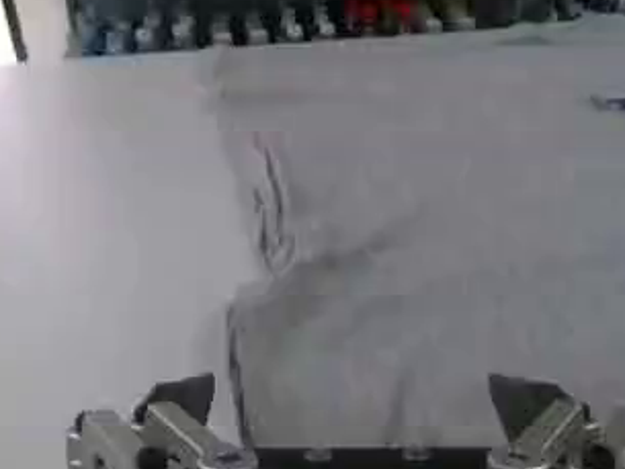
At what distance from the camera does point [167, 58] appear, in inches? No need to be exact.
23in
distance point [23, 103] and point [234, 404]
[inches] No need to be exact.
14in
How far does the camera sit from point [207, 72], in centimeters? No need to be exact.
55cm
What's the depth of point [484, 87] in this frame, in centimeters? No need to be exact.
51cm
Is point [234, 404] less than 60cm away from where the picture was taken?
yep
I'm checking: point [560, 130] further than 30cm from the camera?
yep
